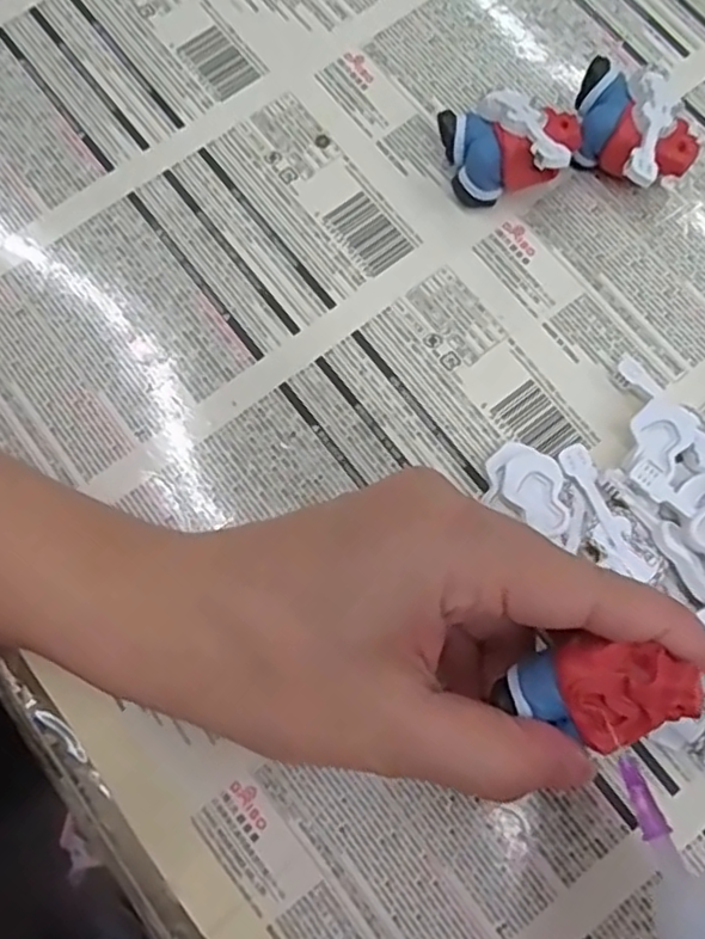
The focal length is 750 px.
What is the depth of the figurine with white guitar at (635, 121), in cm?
26.7
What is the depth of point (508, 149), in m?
0.254
